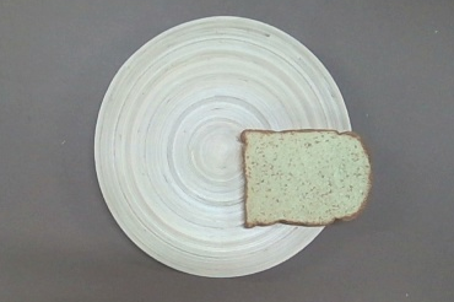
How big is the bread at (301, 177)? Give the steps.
Real size ~ 13.6 cm
Edge pixels: (245, 178), (369, 176)
Size in pixels = sqrt((369 - 245)**2 + (178 - 176)**2) = 124 px
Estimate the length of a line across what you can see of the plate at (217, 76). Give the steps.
Real size ~ 29.8 cm
Edge pixels: (182, 270), (252, 20)
Size in pixels = sqrt((252 - 182)**2 + (270 - 20)**2) = 260 px
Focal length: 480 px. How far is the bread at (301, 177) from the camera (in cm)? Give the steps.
Distance = focal length * real size / size in pixels = 480 * 13.6 / 124 = 52.6 cm
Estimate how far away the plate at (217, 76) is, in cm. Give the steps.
Distance = focal length * real size / size in pixels = 480 * 29.8 / 260 = 55.0 cm
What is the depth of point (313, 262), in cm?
60.2
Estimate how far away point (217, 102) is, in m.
0.565
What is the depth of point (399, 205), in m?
0.593
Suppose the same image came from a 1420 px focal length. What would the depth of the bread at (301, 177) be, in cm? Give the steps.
Distance = focal length * real size / size in pixels = 1420 * 13.6 / 124 = 155.7 cm
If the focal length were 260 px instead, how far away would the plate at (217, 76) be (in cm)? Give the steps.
Distance = focal length * real size / size in pixels = 260 * 29.8 / 260 = 29.8 cm
